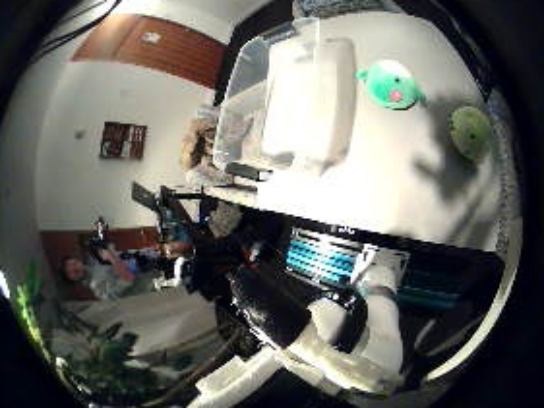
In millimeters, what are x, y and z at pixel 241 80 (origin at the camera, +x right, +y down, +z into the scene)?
(-92, -407, 377)

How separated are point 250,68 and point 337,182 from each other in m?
0.478

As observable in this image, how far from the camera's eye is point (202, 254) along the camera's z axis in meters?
0.746

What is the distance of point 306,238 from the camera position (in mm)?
479

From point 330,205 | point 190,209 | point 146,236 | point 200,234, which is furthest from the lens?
point 190,209

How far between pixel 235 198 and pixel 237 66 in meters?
0.700

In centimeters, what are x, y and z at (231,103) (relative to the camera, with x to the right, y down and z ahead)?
(-12.0, -31.4, 38.4)

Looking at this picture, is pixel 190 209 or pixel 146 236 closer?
pixel 146 236

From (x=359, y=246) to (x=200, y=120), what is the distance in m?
1.197

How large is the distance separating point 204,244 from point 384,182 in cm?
83.6

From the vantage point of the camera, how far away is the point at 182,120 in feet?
6.496

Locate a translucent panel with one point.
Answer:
[312,93]

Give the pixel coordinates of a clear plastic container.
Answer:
(250, 107)

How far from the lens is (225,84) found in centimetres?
199.7

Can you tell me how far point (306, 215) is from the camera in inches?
16.81

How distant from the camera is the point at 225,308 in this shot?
1.174 m

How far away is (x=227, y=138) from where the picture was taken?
1.353 ft

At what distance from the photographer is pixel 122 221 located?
1.546m
